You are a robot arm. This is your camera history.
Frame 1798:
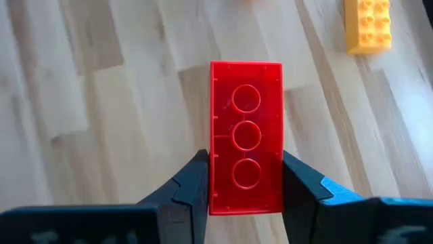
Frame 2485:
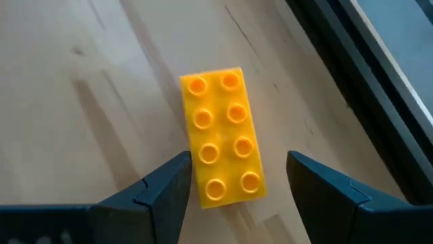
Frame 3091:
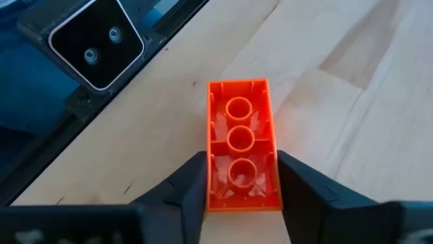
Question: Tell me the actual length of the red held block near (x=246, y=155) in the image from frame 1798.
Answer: ~6.3 centimeters.

